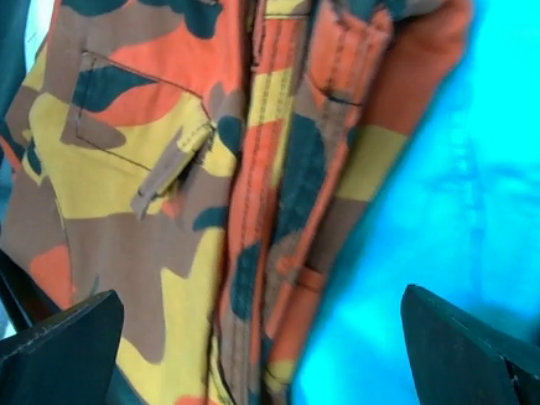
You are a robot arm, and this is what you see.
Along the camera's viewing axis, the teal cloth at [499, 181] is 6 inches out.
The garment at [190, 181] lies at roughly 9 inches from the camera.
In this image, the depth of the point at [387, 361] is roughly 7 inches.
